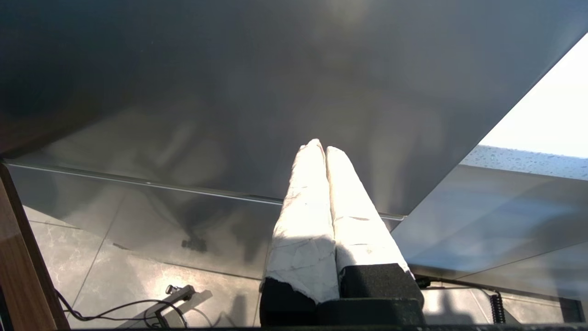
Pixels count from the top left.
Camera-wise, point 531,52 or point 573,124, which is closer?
point 531,52
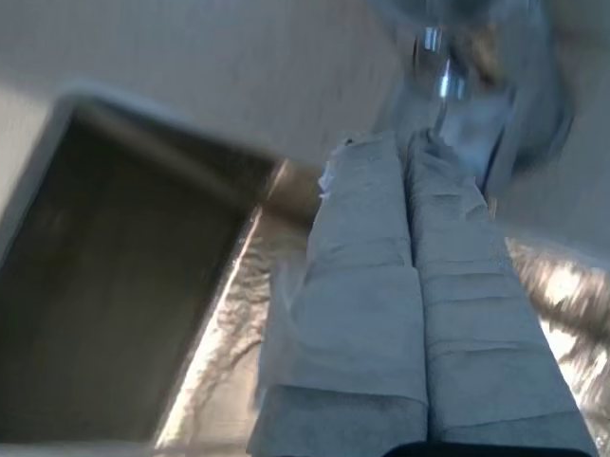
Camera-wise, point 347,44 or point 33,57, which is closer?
point 347,44
